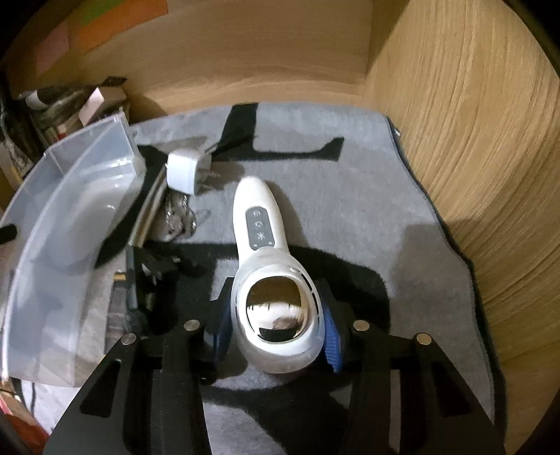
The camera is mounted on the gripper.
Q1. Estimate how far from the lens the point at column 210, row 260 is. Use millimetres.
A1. Along the camera's viewing axis, the point at column 210, row 260 is 147 mm out.

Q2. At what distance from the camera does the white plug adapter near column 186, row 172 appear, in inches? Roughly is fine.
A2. The white plug adapter near column 186, row 172 lies at roughly 7 in from the camera.

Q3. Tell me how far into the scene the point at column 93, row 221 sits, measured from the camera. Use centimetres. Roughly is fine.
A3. The point at column 93, row 221 is at a depth of 17 cm.

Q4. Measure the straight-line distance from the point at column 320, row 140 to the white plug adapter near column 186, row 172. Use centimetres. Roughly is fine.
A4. Measured point to point, the point at column 320, row 140 and the white plug adapter near column 186, row 172 are 16 cm apart.

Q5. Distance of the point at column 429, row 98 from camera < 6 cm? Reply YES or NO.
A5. NO.

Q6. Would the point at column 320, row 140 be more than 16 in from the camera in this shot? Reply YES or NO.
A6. NO.

